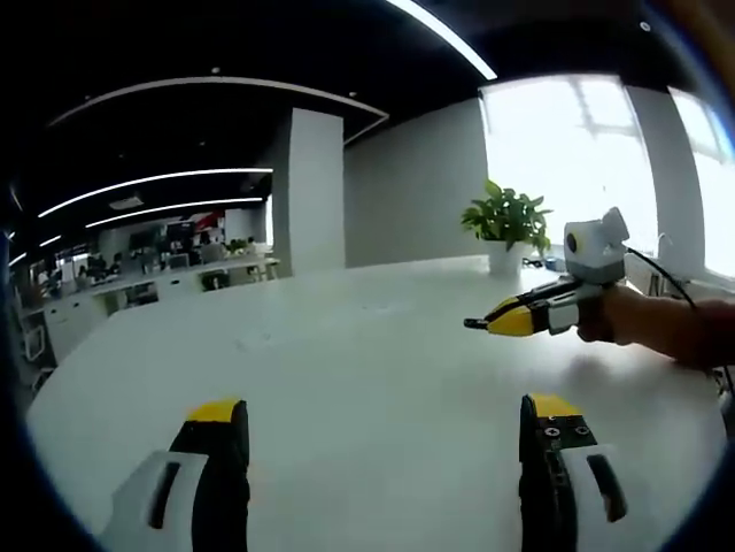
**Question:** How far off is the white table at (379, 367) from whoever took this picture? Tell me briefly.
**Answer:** Roughly 0.26m from the viewpoint.

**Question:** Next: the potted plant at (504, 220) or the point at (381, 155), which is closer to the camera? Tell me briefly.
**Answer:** Going with the potted plant at (504, 220).

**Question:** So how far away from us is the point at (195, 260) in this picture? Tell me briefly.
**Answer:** The camera is 3.14m from the point at (195, 260).

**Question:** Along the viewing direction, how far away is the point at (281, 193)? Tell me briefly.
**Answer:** Roughly 2.99m.

